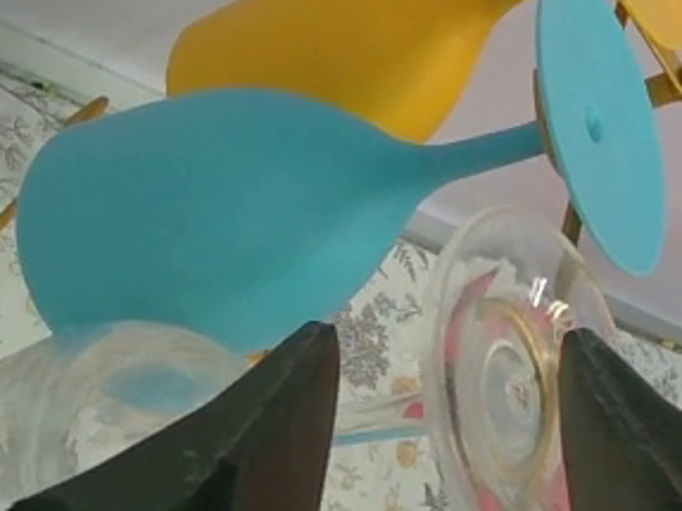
Query: what is distance of the point at column 445, row 136 to the camera
Use cm.
Result: 59.1
Query: In this picture, how far from the camera is the point at column 516, row 445? Use cm.
Result: 16.3
Query: Which sits in front relative to the camera, the point at column 500, row 367 or the point at column 488, row 91?
Result: point at column 500, row 367
Query: Report the depth value at the point at column 554, row 481. Use cm.
Result: 16.8
Query: So how far away from us is the point at column 657, row 459 in this picture? Use cm.
Result: 8.7
Query: I need the actual distance from the point at column 445, row 136 to the point at column 554, row 481, not the on-screen one. Use cm.
Result: 44.0
Query: Range to the point at column 162, row 188? Use cm.
Result: 25.1
Query: what's the real distance the point at column 657, row 459 to the point at column 500, row 367
Use cm.
Result: 7.7
